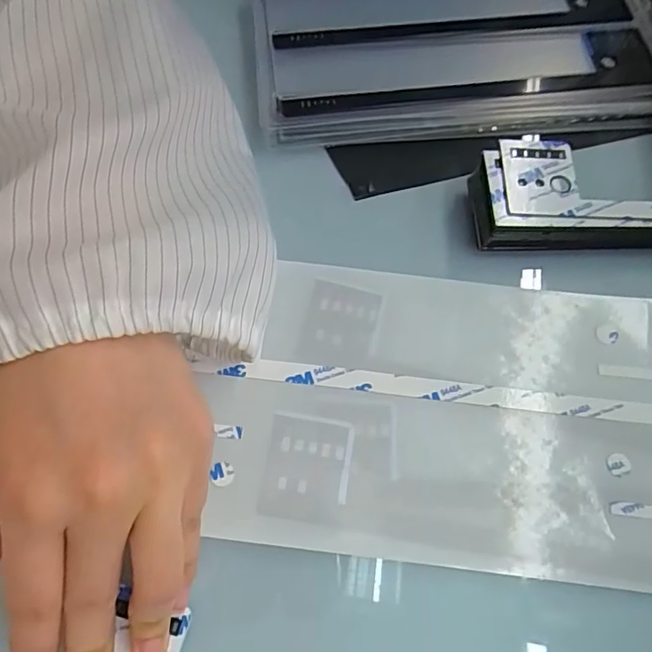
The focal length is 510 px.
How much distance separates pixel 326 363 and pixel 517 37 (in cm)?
23.3

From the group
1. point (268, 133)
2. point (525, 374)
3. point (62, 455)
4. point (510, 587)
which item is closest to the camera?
point (62, 455)

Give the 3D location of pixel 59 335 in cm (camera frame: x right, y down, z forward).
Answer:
(-8.9, 0.3, 16.7)

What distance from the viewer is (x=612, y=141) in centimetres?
30.1

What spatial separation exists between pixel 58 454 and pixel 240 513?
8.4 centimetres

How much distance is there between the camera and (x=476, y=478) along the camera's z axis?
0.733ft

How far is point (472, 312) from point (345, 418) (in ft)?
0.276

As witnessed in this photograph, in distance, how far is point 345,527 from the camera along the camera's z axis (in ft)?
0.695

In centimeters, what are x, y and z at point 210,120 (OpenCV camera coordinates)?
(-5.6, -9.9, 24.6)

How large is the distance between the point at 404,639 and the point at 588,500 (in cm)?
9.9

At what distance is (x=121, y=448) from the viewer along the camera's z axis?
0.158 m

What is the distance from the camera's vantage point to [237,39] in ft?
1.230

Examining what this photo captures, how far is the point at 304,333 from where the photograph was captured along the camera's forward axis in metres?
0.244

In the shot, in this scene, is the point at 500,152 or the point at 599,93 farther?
the point at 599,93

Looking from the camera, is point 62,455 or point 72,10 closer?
point 62,455

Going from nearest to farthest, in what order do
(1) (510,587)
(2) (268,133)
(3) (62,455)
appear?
1. (3) (62,455)
2. (1) (510,587)
3. (2) (268,133)

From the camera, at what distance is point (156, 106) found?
0.217m

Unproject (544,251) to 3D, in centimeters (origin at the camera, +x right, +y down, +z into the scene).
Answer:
(11.4, -3.8, 26.8)

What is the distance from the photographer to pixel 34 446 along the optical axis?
0.507 feet

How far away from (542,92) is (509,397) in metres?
0.182

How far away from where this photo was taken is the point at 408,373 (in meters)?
0.239

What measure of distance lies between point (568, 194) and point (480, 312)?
0.233ft

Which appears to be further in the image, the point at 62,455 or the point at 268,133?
the point at 268,133
